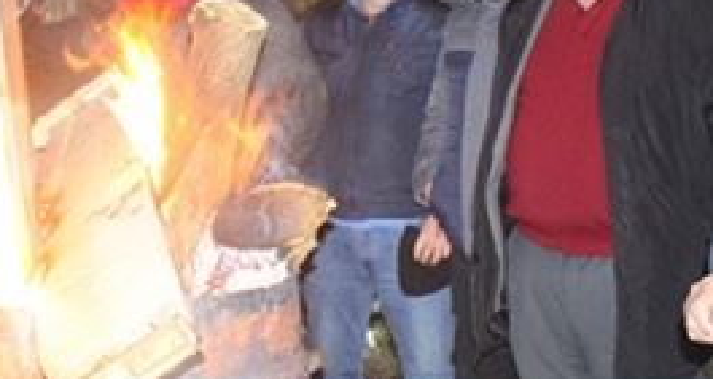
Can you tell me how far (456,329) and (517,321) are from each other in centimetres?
98

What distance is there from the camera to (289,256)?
2766 mm

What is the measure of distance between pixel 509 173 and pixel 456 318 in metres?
1.11

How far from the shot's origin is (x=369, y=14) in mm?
4982

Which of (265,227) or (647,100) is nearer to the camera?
(265,227)

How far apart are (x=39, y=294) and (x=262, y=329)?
0.50 metres

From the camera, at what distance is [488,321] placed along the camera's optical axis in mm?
3885

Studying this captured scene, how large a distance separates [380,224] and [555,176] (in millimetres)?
1374

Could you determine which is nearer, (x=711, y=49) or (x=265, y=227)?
(x=265, y=227)

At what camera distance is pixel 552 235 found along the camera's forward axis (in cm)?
359

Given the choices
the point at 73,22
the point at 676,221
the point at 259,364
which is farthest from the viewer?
the point at 73,22

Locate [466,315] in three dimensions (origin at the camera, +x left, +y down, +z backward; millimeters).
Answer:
(-396, 461, -4375)

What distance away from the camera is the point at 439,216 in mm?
4561

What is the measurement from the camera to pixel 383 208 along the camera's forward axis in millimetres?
4842

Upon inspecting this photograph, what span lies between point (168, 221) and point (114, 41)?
1877mm

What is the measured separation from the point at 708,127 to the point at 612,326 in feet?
2.14

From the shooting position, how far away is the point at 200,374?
2402 mm

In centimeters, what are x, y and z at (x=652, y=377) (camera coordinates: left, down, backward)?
(-81, 52, -338)

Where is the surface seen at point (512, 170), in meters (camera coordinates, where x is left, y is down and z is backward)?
(-0.48, -0.06, -3.71)

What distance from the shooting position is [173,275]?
2.34 meters

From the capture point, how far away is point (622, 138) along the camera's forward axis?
3.42 meters

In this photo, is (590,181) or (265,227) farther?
(590,181)

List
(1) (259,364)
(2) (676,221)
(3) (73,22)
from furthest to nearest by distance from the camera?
1. (3) (73,22)
2. (2) (676,221)
3. (1) (259,364)
